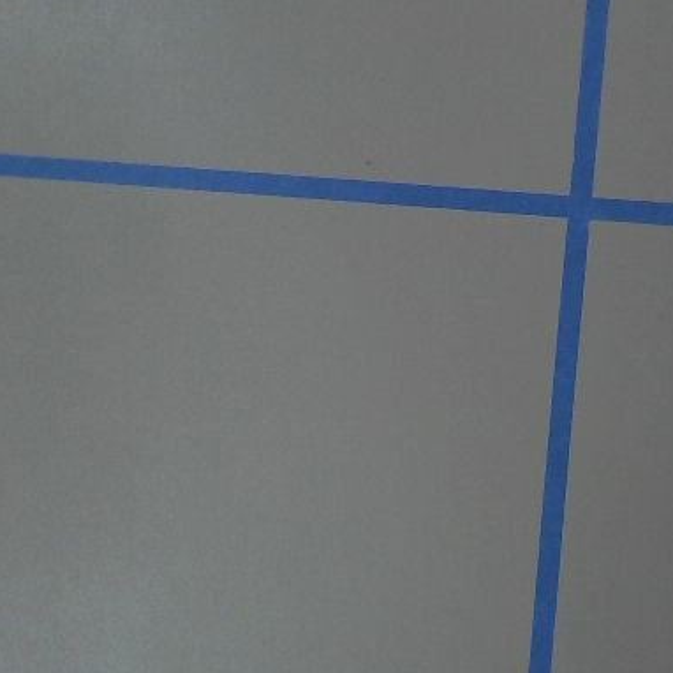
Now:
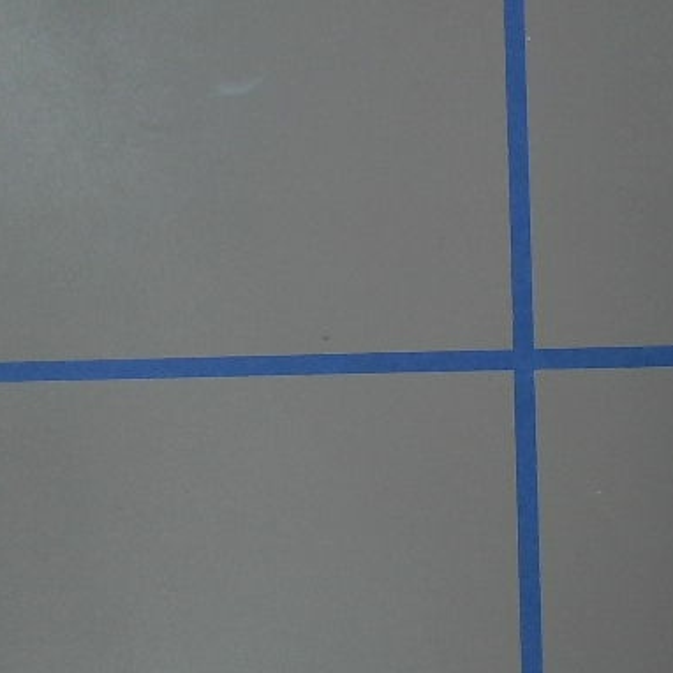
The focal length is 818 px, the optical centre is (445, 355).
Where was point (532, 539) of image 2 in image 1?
[567, 397]
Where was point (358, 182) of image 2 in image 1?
out of view
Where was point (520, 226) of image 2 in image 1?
[592, 61]
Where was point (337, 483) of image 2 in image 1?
[367, 320]
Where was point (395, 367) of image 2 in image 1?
[441, 202]
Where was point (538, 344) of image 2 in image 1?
[596, 192]
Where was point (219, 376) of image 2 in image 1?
[249, 193]
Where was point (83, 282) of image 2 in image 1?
[107, 75]
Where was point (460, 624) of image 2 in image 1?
[483, 476]
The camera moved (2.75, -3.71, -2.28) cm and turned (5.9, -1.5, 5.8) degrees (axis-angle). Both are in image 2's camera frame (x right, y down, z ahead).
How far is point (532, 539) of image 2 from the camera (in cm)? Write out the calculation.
Match in image 1: (567, 397)
Lens distortion: small
Corrected for the turn = (567, 397) rotated by (-5.9, 1.5, -5.8) degrees = (598, 469)
Disparity in y = 469 - 539 = -70 px
Pixels from centre = 469 - 355 = 114 px
Depth = (focal length * move down - pixels from centre * move ahead) / disparity = (818 * (-3.71) - 114 * (-2.28)) / (-70) = (-3034.78 - (-259.92)) / (-70) = -2774.86 / (-70) = 39.6 cm
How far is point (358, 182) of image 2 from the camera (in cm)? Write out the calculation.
Match in image 1: out of view, so can't triangulate
Depth ~ 40.9 cm
